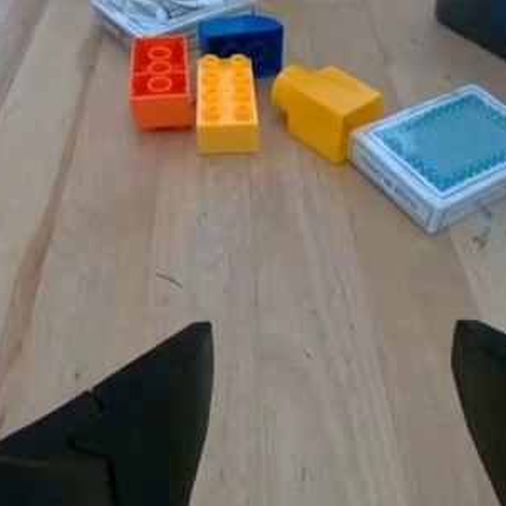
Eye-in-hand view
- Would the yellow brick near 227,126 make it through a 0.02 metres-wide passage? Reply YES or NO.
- NO
